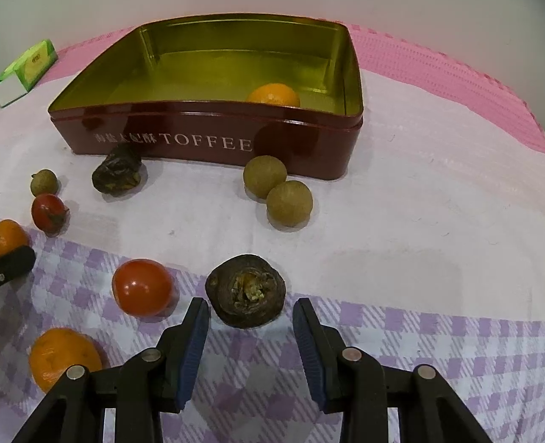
farther item, pixel (178, 37) vs the red toffee tin seen at (209, 143) = Pixel (178, 37).
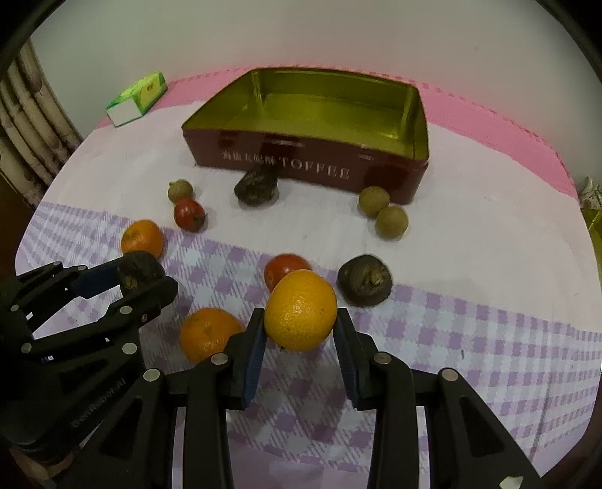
farther item, pixel (265, 100) vs pixel (180, 188) = Pixel (265, 100).
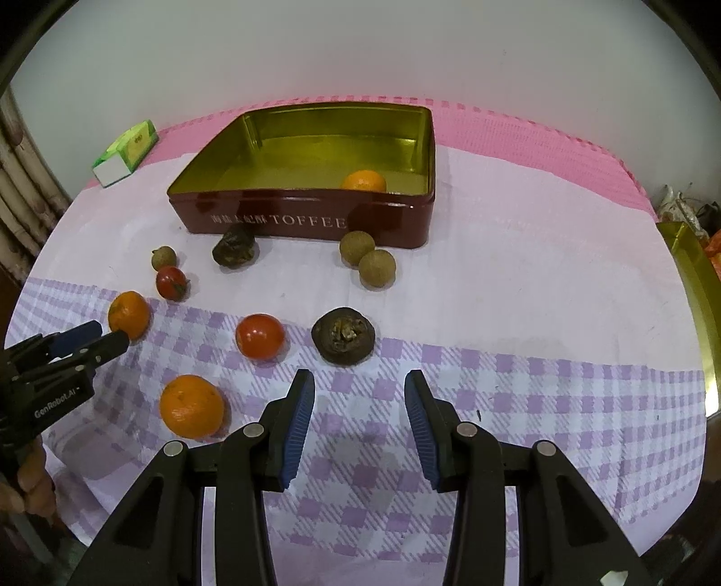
farther item, the tomato seen at (260, 336) vs the dark red toffee tin seen at (311, 221) = The dark red toffee tin.
